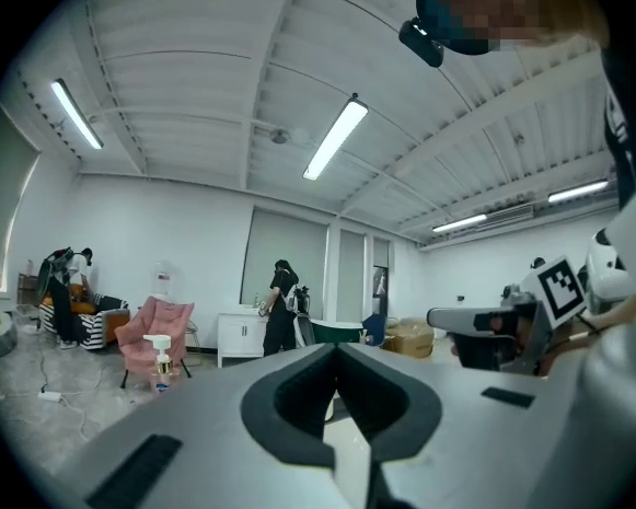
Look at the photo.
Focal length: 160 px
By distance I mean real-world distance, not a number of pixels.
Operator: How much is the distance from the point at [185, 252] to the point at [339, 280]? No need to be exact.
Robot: Roughly 9 ft
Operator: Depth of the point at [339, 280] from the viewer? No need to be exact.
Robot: Roughly 11 ft
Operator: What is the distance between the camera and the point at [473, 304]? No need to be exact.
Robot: Roughly 10 ft
